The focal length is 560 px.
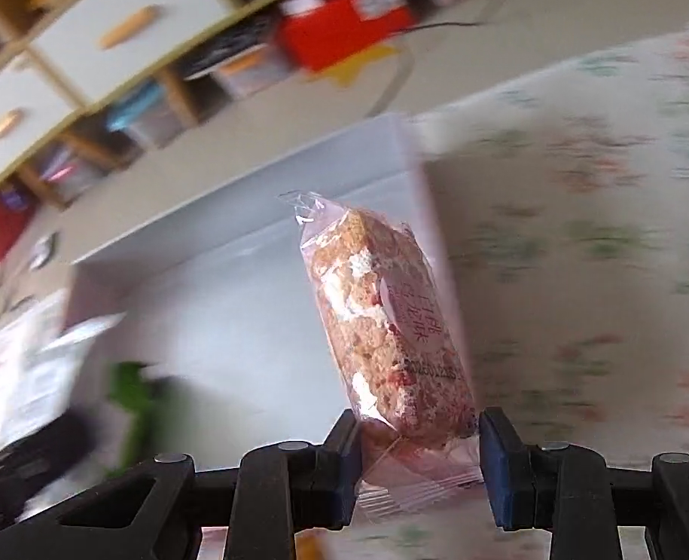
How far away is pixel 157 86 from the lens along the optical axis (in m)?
1.054

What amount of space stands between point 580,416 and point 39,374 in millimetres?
387

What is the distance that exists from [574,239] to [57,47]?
1.015m

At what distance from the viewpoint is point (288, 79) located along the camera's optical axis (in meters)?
1.056

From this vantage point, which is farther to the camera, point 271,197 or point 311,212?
point 271,197

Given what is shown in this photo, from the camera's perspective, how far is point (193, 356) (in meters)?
0.323

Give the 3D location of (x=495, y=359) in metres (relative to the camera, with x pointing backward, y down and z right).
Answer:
(-0.236, 0.034, 0.065)

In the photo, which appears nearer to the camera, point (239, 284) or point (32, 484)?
point (32, 484)

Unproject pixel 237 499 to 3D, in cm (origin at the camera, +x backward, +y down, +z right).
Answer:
(-7.8, 3.2, -1.7)

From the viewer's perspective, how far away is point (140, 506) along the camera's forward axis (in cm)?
8.1

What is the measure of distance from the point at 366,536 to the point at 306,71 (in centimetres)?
96.7

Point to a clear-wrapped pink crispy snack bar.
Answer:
(386,339)

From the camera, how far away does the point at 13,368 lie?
0.421 m

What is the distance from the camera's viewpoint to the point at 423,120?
333 mm

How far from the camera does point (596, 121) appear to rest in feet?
0.897

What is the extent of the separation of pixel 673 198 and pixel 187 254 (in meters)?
0.286

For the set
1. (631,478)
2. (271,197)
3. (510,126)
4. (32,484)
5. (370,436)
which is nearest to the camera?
(631,478)

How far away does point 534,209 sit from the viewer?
0.265 metres
